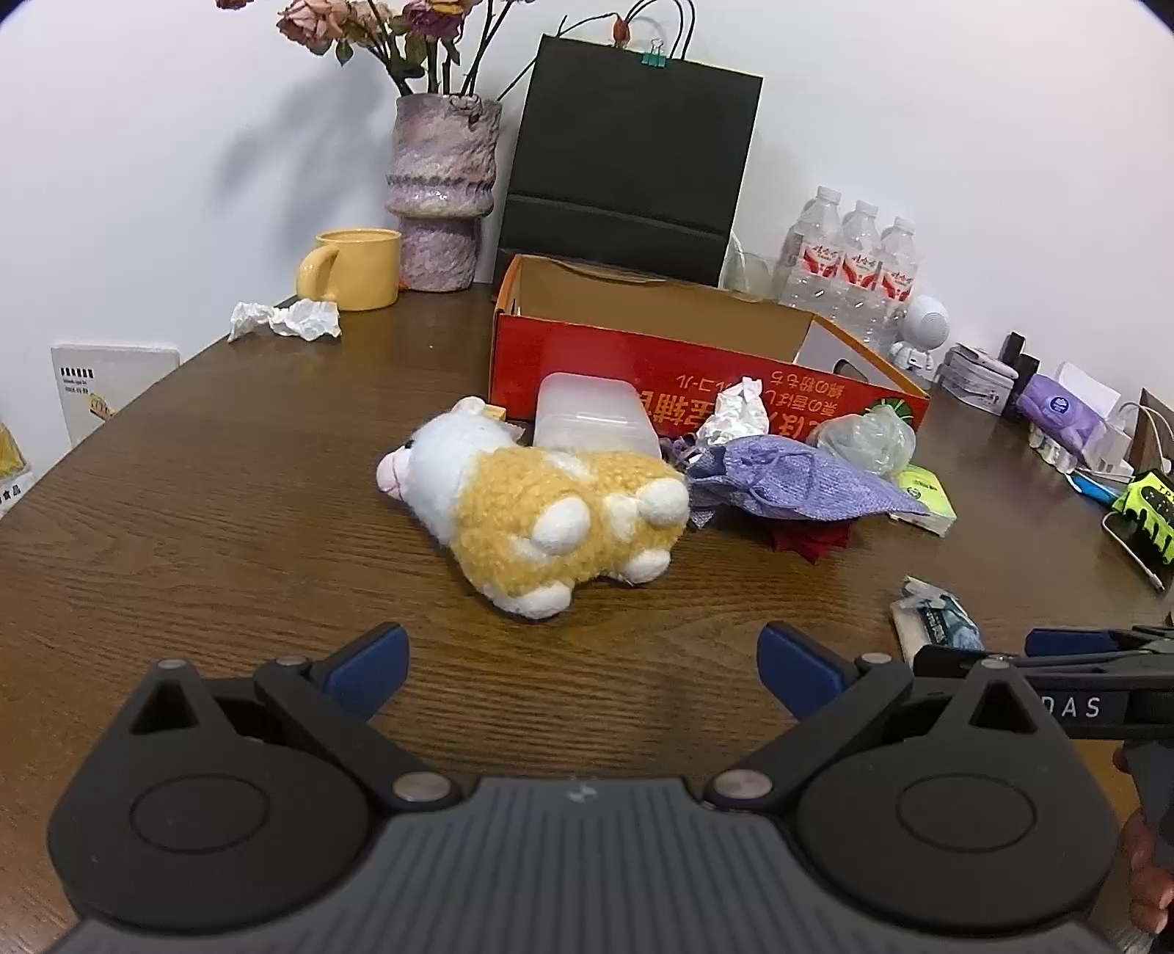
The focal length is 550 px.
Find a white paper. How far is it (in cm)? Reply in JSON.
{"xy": [307, 319], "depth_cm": 44.2}
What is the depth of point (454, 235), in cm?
58.4
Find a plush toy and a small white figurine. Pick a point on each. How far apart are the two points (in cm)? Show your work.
Plush toy: pixel (532, 521), depth ≈ 19.0 cm
Small white figurine: pixel (927, 319), depth ≈ 64.9 cm
Gap in the image plane ≈ 57.1 cm
Depth gap = 64.9 - 19.0 = 45.9 cm
Straight-line distance = √(gap in the image plane² + depth gap²) = √(57.1² + 45.9²) = 73.3 cm
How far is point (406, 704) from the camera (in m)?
0.176
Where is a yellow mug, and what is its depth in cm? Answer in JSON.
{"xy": [352, 269], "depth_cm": 48.9}
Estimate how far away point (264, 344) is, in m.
0.418
